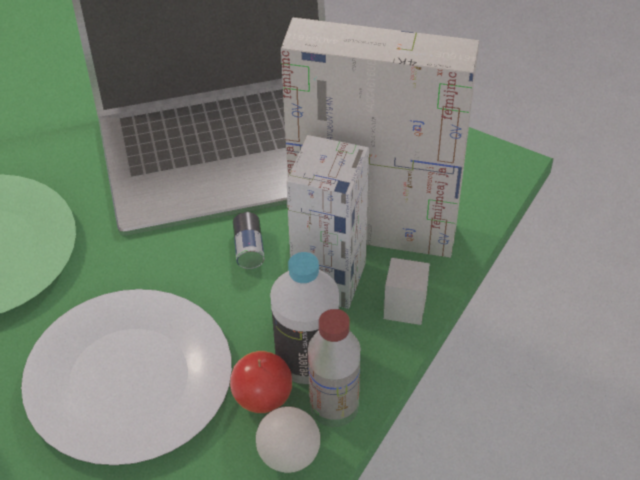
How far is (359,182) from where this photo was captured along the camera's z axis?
1101mm

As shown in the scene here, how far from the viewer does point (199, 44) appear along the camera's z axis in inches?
54.49

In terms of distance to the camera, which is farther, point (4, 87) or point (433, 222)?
point (4, 87)

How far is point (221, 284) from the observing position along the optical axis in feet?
4.057

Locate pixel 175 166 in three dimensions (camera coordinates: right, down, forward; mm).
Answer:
(-184, -93, 1346)

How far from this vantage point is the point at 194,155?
53.50 inches

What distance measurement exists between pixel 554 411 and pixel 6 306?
1.241m

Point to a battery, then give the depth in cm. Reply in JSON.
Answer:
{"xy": [248, 240], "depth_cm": 123.7}

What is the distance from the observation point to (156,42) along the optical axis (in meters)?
1.368

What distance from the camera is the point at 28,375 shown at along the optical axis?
1.140m

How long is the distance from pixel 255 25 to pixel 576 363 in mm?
1124

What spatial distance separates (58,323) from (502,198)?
556 millimetres

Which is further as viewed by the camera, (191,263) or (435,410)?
(435,410)

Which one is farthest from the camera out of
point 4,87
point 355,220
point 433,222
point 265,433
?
point 4,87

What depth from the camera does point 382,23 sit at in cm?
290.7

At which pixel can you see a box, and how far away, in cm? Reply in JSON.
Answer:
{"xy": [330, 209], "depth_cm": 109.2}

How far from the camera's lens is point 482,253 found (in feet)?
4.141

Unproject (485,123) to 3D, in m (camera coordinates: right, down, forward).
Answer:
(0.412, -0.290, 2.640)

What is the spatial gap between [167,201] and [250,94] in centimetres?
21.8
